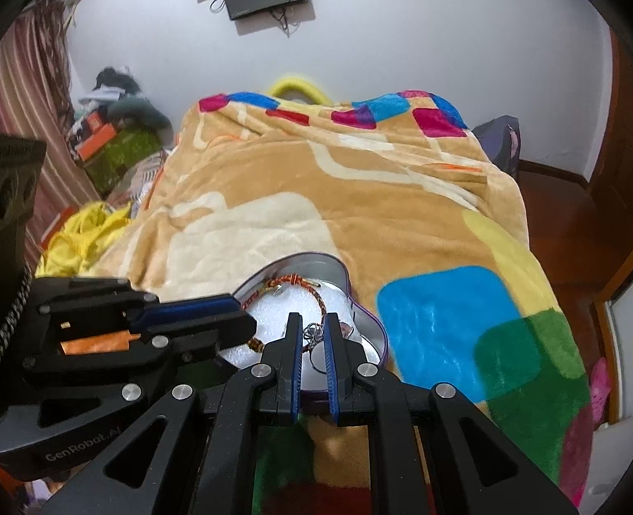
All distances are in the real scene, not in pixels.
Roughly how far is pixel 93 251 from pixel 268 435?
1.933 feet

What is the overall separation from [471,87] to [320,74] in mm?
798

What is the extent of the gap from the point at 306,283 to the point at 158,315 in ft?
0.316

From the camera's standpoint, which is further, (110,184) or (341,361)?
(110,184)

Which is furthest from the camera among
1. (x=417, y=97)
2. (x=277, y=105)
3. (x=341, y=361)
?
(x=277, y=105)

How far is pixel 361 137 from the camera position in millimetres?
513

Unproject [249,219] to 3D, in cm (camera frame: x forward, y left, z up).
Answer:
(25.2, 6.9, 3.9)

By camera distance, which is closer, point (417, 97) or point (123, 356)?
point (123, 356)

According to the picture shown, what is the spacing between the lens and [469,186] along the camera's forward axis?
1.034ft

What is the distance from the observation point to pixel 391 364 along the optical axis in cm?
13.6

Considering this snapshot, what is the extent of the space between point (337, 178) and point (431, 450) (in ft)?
0.818

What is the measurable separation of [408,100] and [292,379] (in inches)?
25.75

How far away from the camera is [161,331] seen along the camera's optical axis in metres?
0.088

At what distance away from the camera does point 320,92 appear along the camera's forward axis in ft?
3.689

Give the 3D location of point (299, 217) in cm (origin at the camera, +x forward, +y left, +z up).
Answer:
(24.3, 1.6, 3.8)

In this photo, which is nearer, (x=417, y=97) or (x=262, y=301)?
(x=262, y=301)

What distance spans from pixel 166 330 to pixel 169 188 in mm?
493

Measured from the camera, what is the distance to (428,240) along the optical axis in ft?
0.623

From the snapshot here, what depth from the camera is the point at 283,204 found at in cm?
25.1

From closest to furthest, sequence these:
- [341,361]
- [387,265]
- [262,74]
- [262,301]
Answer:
[341,361], [262,301], [387,265], [262,74]

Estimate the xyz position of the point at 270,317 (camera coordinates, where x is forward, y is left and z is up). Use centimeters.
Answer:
(15.4, 2.9, -3.8)

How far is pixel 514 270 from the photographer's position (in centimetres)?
16.4

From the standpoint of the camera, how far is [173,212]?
287mm
